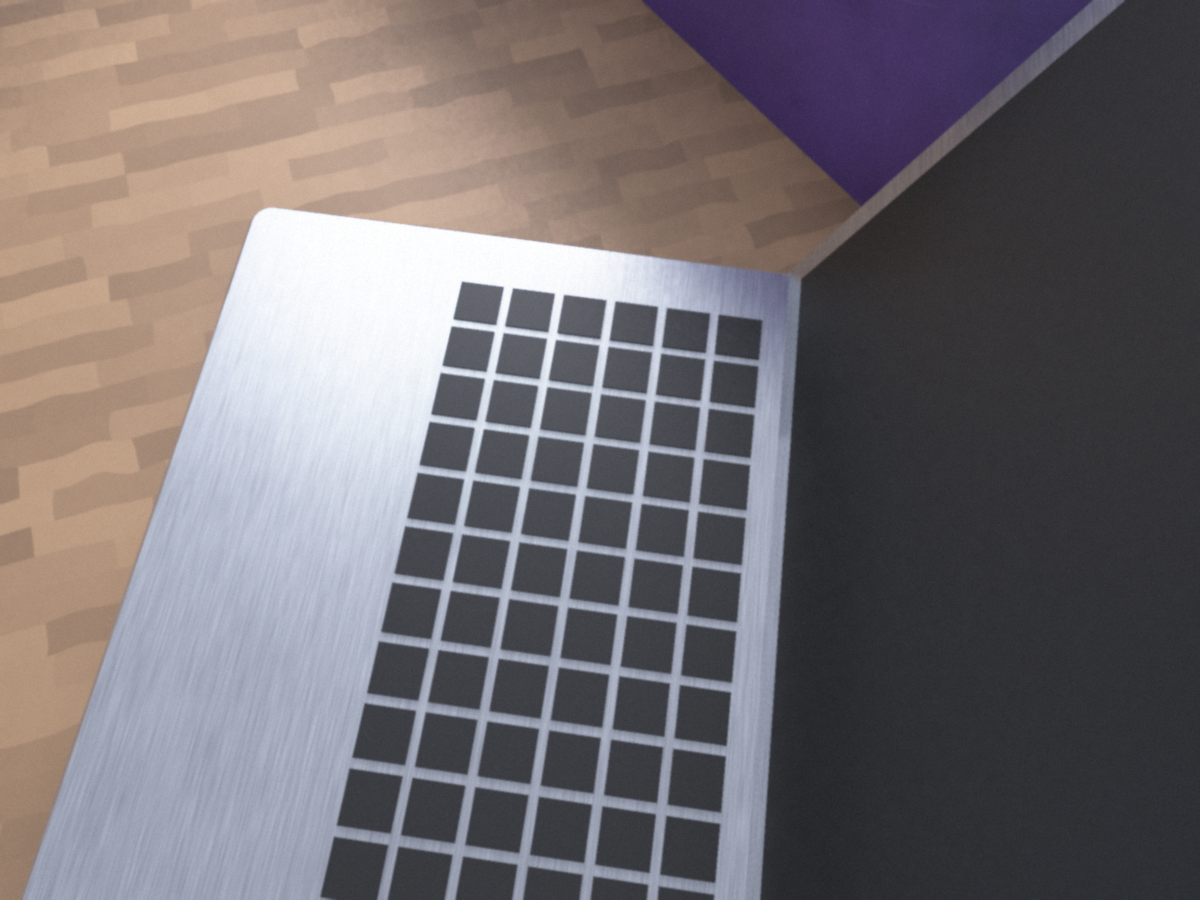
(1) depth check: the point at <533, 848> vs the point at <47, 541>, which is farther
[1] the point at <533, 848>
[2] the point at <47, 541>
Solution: [2] the point at <47, 541>
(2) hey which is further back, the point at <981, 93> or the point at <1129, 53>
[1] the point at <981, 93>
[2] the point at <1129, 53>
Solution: [1] the point at <981, 93>
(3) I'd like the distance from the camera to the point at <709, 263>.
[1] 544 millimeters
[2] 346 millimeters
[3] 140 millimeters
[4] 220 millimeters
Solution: [2] 346 millimeters
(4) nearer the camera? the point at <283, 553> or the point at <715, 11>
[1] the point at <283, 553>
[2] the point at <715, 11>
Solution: [1] the point at <283, 553>
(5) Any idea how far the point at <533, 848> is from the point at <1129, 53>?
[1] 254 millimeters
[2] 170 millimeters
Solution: [1] 254 millimeters
